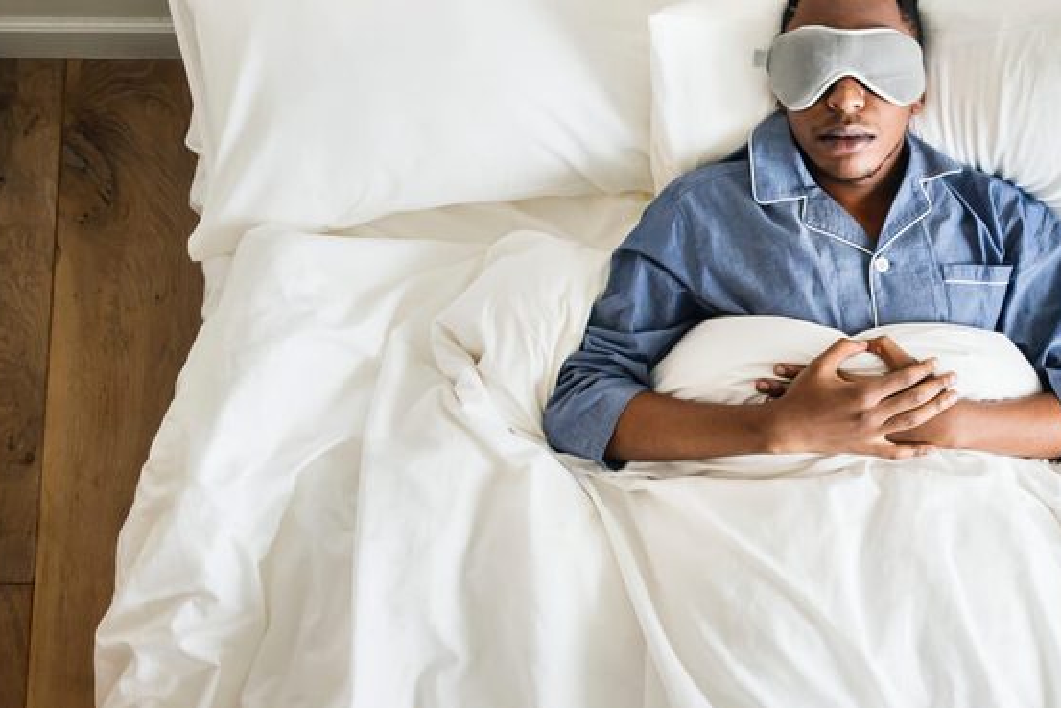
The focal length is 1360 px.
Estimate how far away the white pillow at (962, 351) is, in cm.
126.1
